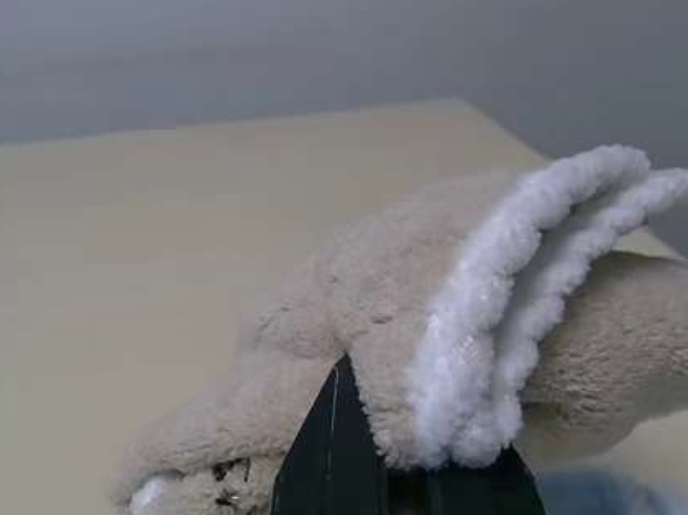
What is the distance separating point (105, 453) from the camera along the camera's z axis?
30.9 centimetres

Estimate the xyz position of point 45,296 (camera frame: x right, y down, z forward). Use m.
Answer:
(-0.217, 0.028, 0.460)

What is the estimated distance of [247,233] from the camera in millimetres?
538

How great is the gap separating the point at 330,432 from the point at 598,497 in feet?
0.650

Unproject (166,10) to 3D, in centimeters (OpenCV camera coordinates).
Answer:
(-23.4, -32.4, 86.9)

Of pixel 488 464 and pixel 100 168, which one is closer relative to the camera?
pixel 488 464

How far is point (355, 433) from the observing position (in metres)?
0.095

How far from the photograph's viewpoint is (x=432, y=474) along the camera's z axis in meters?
0.088

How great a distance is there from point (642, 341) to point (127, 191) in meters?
0.604

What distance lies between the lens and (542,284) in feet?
0.334

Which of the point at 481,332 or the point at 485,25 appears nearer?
the point at 481,332

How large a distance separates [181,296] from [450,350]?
379mm

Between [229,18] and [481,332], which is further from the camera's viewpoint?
[229,18]

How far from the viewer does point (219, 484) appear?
13.4 cm

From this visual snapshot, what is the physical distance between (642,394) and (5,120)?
3.119 feet

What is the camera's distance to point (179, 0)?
86.7 centimetres

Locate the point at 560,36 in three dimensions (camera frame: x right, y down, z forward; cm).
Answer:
(32.3, -32.7, 99.9)

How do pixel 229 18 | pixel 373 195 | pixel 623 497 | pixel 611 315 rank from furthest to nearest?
pixel 229 18 → pixel 373 195 → pixel 623 497 → pixel 611 315

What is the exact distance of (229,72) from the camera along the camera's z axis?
3.015 ft

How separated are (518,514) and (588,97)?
1.083 m

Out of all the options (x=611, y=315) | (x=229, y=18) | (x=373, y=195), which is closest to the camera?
(x=611, y=315)

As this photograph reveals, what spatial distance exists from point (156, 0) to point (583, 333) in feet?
2.862

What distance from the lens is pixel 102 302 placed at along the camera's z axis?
447 mm
